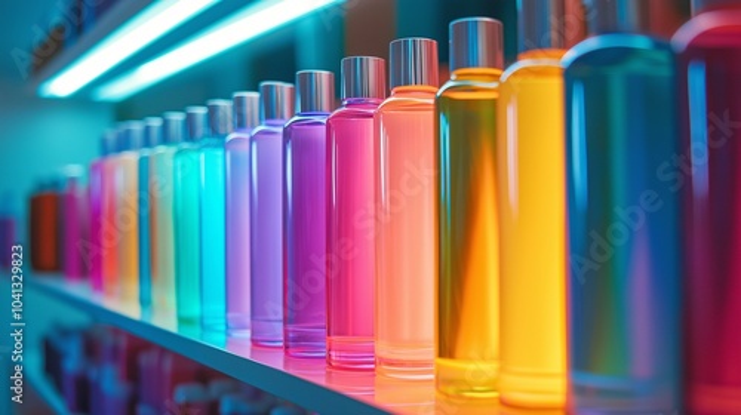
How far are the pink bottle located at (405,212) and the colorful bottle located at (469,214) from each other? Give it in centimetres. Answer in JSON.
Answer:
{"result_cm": 5.9}
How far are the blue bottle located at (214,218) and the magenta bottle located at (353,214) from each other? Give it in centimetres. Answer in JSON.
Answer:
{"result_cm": 21.5}
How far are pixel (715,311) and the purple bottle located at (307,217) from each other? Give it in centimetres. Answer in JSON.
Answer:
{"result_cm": 30.0}
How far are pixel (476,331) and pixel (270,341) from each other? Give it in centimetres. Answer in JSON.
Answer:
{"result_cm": 20.7}
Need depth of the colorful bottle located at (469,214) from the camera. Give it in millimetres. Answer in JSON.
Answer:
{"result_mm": 660}
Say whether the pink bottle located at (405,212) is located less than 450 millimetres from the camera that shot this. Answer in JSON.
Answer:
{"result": false}
